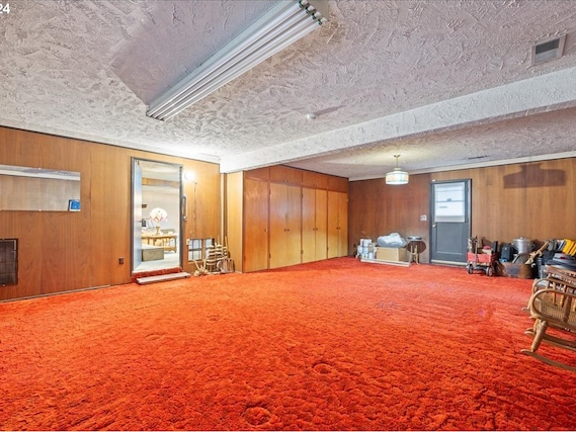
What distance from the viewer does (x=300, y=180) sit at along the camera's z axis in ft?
24.3

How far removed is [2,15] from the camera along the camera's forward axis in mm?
1829

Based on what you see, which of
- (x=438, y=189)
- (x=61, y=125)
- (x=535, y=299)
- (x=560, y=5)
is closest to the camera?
(x=560, y=5)

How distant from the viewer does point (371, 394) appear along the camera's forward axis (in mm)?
1910

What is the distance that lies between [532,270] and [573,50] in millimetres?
5220

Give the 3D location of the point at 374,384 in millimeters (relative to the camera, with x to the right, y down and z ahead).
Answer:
(630, 1235, 2011)

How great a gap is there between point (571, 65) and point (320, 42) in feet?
7.29

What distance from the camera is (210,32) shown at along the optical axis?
1949mm

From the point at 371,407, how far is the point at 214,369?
47.6 inches

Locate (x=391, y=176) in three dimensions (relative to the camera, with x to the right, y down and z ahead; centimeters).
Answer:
(224, -86, 597)

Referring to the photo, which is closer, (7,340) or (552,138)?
(7,340)

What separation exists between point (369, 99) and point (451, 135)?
218 cm

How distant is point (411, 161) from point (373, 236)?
9.52 ft

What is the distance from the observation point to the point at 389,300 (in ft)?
13.2

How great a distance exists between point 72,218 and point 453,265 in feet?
27.6

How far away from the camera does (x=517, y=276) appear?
5801 millimetres

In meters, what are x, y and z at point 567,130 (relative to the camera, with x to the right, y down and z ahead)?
(4.20, -1.29, 4.13)

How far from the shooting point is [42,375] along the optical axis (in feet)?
6.98

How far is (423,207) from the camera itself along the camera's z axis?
7.73 meters

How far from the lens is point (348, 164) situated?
22.7 feet

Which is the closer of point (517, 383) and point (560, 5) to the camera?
point (560, 5)

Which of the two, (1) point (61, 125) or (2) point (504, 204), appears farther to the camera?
(2) point (504, 204)

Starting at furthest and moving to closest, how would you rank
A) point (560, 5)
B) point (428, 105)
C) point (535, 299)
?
point (428, 105), point (535, 299), point (560, 5)
